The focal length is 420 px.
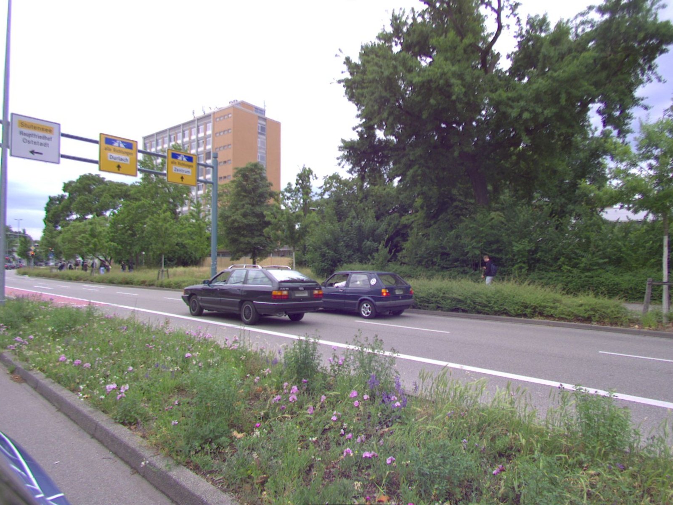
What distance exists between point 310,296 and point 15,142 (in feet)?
51.9

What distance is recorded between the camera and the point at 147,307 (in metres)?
15.2

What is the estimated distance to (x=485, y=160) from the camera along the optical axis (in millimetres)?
21268

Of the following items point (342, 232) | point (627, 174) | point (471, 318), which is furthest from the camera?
point (342, 232)

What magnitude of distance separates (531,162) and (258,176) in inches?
1036

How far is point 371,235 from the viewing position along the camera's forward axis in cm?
3524

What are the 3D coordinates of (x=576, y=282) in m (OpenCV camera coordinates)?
(9.52, 1.17, 16.24)

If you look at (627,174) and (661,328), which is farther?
(627,174)

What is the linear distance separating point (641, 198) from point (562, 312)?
11.6 ft

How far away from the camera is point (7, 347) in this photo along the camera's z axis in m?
6.83

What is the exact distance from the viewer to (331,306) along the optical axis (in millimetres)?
9725

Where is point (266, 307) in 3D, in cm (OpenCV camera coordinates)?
(-162, 125, 990)

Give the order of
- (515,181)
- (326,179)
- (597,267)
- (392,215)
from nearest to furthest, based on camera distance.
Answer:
1. (597,267)
2. (515,181)
3. (392,215)
4. (326,179)

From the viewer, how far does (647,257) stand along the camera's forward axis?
15261 mm

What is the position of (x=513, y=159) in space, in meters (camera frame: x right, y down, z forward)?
(10.92, -5.54, 25.34)

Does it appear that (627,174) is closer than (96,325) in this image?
No

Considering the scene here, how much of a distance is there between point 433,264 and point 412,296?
38.0 feet

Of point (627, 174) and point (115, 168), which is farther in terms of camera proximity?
point (115, 168)

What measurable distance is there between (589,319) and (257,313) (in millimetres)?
8490

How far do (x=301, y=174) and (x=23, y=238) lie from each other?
4821cm

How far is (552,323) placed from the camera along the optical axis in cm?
1080

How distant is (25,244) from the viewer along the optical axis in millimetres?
65114

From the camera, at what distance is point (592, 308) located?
10490mm
